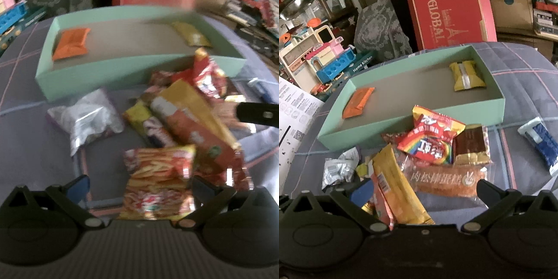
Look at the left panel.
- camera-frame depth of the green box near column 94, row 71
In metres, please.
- 0.199 m
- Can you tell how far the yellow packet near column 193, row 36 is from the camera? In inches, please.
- 12.4 in
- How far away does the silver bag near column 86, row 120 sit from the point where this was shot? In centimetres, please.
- 18.0 cm
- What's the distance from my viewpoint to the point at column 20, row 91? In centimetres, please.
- 22.5 cm
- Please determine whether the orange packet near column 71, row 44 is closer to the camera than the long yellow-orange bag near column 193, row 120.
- no
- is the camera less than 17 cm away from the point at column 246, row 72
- no
